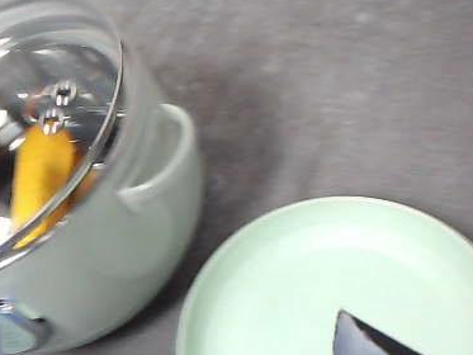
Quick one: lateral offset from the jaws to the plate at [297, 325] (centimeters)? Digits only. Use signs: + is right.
+8.7
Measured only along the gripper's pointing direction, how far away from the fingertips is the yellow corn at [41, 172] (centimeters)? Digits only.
31.1
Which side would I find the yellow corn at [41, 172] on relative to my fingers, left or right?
left
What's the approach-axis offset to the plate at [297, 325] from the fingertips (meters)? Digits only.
0.215
